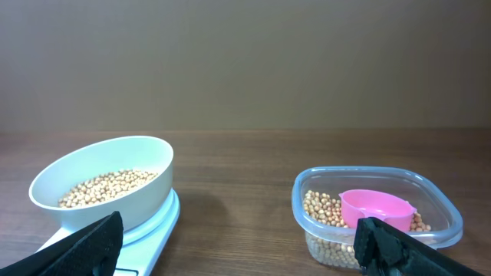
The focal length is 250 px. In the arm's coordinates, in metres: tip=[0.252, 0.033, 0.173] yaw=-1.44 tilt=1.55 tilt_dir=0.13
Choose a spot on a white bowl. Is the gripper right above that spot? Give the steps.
White bowl: pixel (143, 152)
Where the gripper would land: below the image
Error right in the image ≈ -0.167 m
Error up in the image ≈ 0.273 m
Image right, in the arm's axes = (cos(yaw), sin(yaw)) = (cos(-1.44), sin(-1.44)) = (0.130, -0.991)
Image up, in the arm's axes = (-sin(yaw), cos(yaw)) = (0.991, 0.130)
Move = error right × image right + error up × image up = -0.167 × (0.130, -0.991) + 0.273 × (0.991, 0.130) = (0.249, 0.201) m
New position = tip + move = (0.252, 0.033) + (0.249, 0.201) = (0.501, 0.234) m
Distance to move = √(0.249² + 0.201²) = 0.320 m
Lined up (within 0.02 m)? 0.320 ≥ 0.02, so no
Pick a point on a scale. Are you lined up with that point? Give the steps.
Scale: pixel (146, 238)
Where the gripper would land: below the image
Error right in the image ≈ -0.132 m
Error up in the image ≈ 0.149 m
Image right, in the arm's axes = (cos(yaw), sin(yaw)) = (cos(-1.44), sin(-1.44)) = (0.130, -0.991)
Image up, in the arm's axes = (-sin(yaw), cos(yaw)) = (0.991, 0.130)
Move = error right × image right + error up × image up = -0.132 × (0.130, -0.991) + 0.149 × (0.991, 0.130) = (0.130, 0.150) m
New position = tip + move = (0.252, 0.033) + (0.130, 0.150) = (0.382, 0.183) m
Distance to move = √(0.130² + 0.150²) = 0.198 m
Lined up (within 0.02 m)? 0.198 ≥ 0.02, so no
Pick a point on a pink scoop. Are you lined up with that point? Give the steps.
Pink scoop: pixel (365, 203)
Where the gripper would land: below the image
Error right in the image ≈ 0.142 m
Error up in the image ≈ 0.174 m
Image right, in the arm's axes = (cos(yaw), sin(yaw)) = (cos(-1.44), sin(-1.44)) = (0.130, -0.991)
Image up, in the arm's axes = (-sin(yaw), cos(yaw)) = (0.991, 0.130)
Move = error right × image right + error up × image up = 0.142 × (0.130, -0.991) + 0.174 × (0.991, 0.130) = (0.191, -0.118) m
New position = tip + move = (0.252, 0.033) + (0.191, -0.118) = (0.443, -0.085) m
Distance to move = √(0.191² + (-0.118)²) = 0.225 m
Lined up (within 0.02 m)? 0.225 ≥ 0.02, so no
